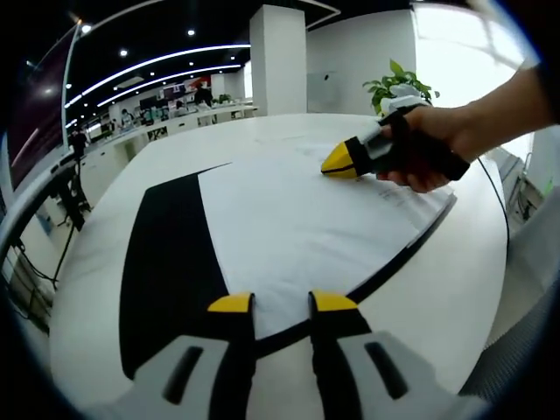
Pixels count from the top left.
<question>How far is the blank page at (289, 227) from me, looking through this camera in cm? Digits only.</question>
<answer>18</answer>
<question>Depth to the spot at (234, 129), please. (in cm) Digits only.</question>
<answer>66</answer>
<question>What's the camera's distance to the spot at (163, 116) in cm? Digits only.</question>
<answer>391</answer>
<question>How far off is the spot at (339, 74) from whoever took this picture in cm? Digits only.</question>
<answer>247</answer>
